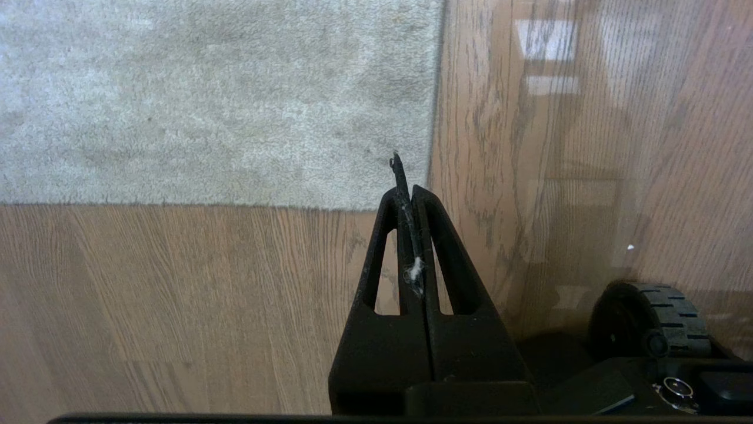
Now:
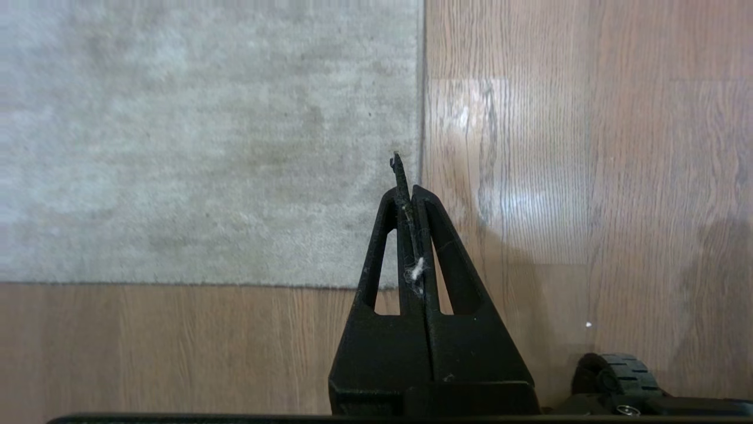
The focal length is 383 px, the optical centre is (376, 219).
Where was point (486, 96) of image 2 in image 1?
out of view
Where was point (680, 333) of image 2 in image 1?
[739, 256]
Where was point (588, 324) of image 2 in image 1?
[630, 246]
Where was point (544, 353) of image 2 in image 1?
[571, 275]
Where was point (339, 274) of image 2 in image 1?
[330, 195]
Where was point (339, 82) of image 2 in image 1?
out of view
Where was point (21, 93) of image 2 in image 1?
out of view
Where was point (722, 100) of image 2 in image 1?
out of view
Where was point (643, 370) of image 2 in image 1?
[693, 313]
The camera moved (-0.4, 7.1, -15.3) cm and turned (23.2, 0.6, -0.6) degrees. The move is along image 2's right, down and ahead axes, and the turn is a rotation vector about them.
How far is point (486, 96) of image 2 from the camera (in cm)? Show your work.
Match in image 1: out of view, so can't triangulate
Depth ≈ 61.4 cm
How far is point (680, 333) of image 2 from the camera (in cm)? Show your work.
Match in image 1: (739, 256)
Lens distortion: small
Without the rotation = (739, 256) rotated by (-23.2, -0.6, 0.6) degrees = (779, 432)
Shift in x = 779 - 680 = 99 px
Pixels from centre = 779 - 376 = 403 px
Depth = (focal length * move right - pixels from centre * move ahead) / shift = (383 * (-0.4) - 403 * (-15.3)) / 99 = (-153.2 - (-6165.9)) / 99 = 6012.7 / 99 = 60.7 cm
